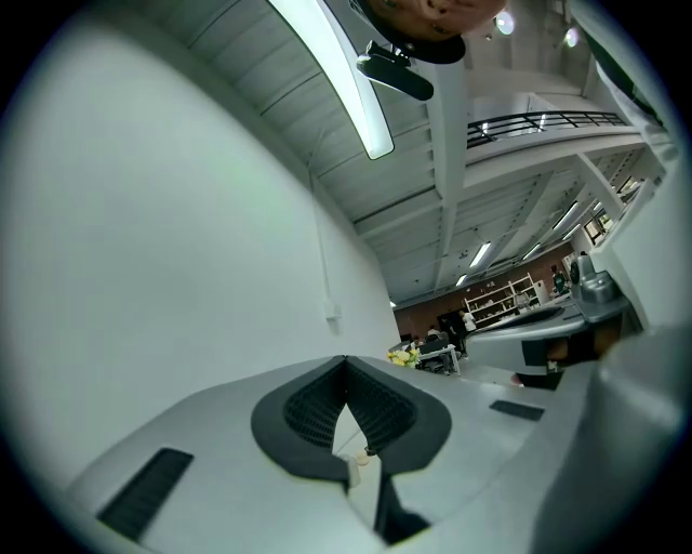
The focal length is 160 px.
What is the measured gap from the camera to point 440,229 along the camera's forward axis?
213.6cm

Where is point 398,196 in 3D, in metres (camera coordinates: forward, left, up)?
(1.663, -0.606, 0.925)

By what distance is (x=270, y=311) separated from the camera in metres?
0.456

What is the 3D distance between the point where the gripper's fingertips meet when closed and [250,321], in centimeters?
37.3

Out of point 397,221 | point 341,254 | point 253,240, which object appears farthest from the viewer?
point 397,221

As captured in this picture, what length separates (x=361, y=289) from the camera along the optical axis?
125.5cm

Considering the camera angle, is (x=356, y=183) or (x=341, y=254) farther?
(x=356, y=183)

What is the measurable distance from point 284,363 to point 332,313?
1.059 feet

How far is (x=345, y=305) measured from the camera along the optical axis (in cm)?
91.8

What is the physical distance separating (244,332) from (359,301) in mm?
856

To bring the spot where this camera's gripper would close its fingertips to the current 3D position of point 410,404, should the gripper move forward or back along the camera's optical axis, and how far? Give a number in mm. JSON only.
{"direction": "back", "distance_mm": 53}

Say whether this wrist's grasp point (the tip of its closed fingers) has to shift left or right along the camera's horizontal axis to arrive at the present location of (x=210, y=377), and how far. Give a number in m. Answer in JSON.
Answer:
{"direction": "left", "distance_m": 0.277}

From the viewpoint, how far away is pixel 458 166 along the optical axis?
118.6 cm

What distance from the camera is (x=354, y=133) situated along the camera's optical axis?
103.6 centimetres

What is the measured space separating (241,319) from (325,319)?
1.295ft

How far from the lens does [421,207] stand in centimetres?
169.4

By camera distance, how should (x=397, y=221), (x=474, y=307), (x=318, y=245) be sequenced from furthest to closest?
(x=474, y=307)
(x=397, y=221)
(x=318, y=245)

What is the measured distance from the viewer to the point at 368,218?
1.904 meters

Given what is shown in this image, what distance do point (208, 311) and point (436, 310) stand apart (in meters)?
4.220

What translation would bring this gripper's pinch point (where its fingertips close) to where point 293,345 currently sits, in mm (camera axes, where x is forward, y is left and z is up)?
(379, 170, -160)

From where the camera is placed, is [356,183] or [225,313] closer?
[225,313]

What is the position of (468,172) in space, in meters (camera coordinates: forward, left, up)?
(1.439, -1.459, 1.251)

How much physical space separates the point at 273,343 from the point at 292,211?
0.608 m

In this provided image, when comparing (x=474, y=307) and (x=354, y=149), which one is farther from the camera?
(x=474, y=307)

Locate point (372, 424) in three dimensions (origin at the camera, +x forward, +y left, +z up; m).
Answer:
(0.075, -0.016, -0.084)

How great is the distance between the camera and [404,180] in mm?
1491

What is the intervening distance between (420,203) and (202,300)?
2077mm
